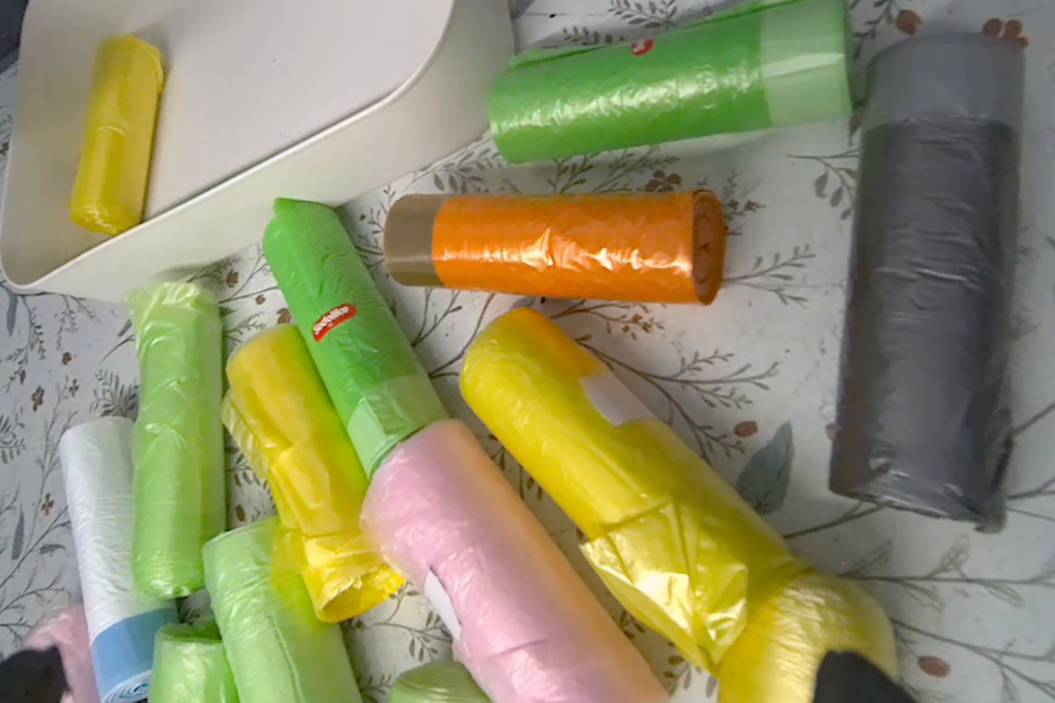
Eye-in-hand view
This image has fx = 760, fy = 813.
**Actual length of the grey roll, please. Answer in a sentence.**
The maximum extent of the grey roll is roughly 145mm.

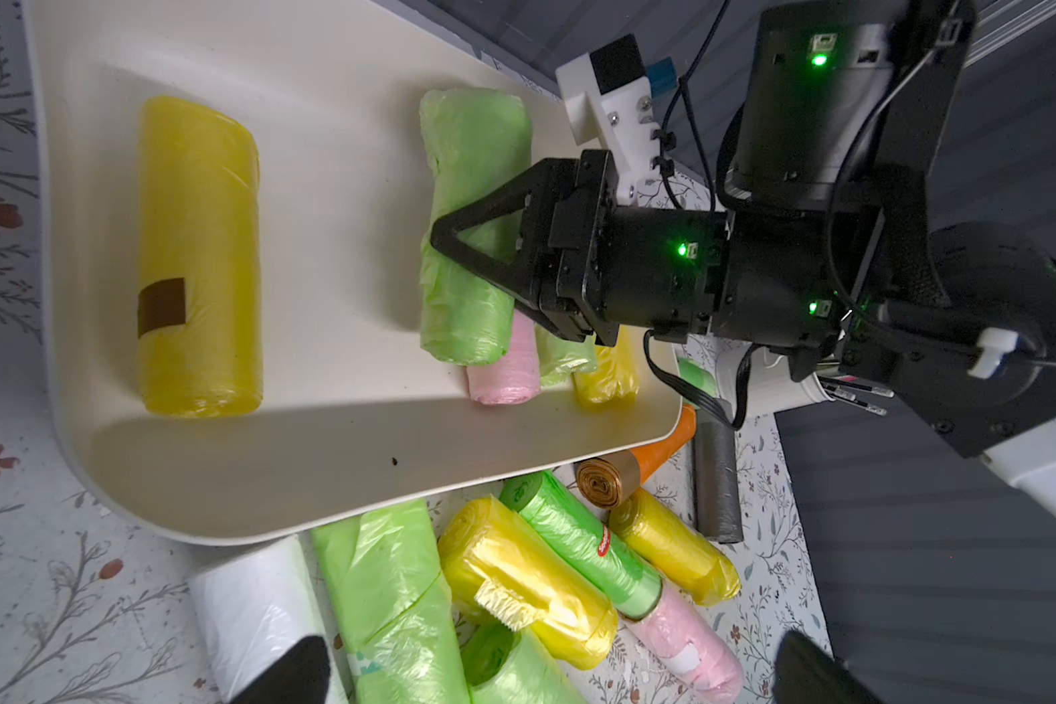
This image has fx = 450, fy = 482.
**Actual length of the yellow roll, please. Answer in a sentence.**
The maximum extent of the yellow roll is roughly 133mm.

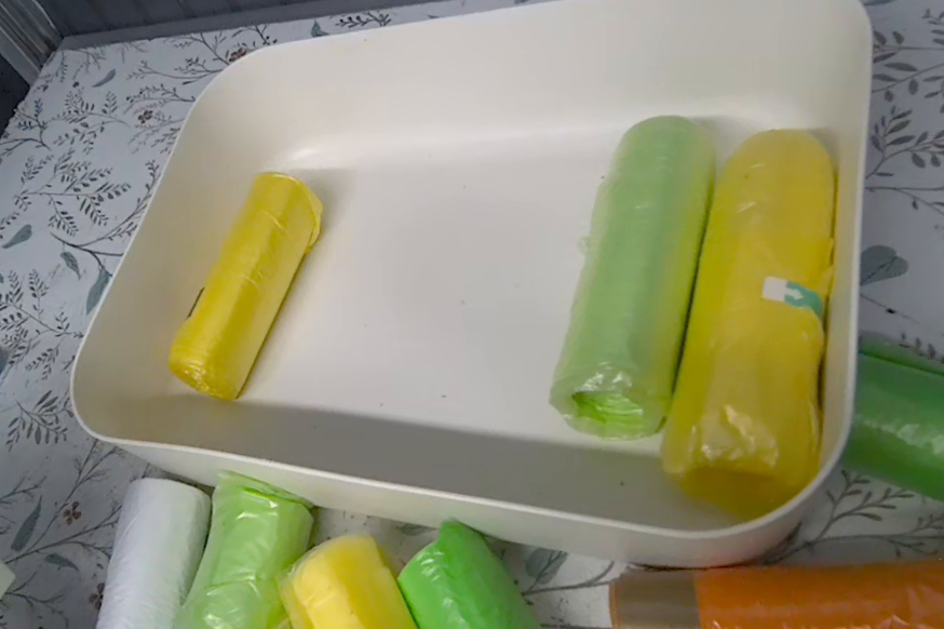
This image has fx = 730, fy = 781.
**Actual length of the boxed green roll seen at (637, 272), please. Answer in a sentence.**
The maximum extent of the boxed green roll seen at (637, 272) is roughly 148mm.

